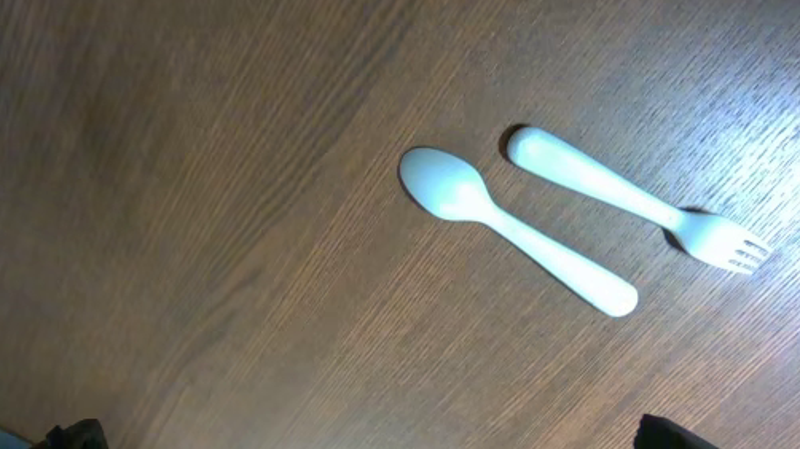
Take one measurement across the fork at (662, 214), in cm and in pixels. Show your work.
Actual size ≈ 15.8 cm
Edges: (509, 140), (761, 262)
Apparent size = √((761 − 509)² + (262 − 140)²) = 280 px
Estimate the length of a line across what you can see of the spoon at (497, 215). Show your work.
Actual size ≈ 15.7 cm
Edges: (402, 161), (637, 295)
Apparent size = √((637 − 402)² + (295 − 161)²) = 271 px
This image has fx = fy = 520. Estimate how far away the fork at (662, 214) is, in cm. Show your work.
Depth = focal length × actual size / apparent size = 520 × 15.8 / 280 = 29.3 cm
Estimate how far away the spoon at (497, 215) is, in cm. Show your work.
Depth = focal length × actual size / apparent size = 520 × 15.7 / 271 = 30.1 cm
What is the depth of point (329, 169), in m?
0.296
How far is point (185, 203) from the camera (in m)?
0.313
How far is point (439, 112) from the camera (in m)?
0.280
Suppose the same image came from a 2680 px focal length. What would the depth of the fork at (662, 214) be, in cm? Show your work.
Depth = focal length × actual size / apparent size = 2680 × 15.8 / 280 = 151.2 cm
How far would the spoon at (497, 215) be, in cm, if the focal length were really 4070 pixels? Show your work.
Depth = focal length × actual size / apparent size = 4070 × 15.7 / 271 = 235.8 cm
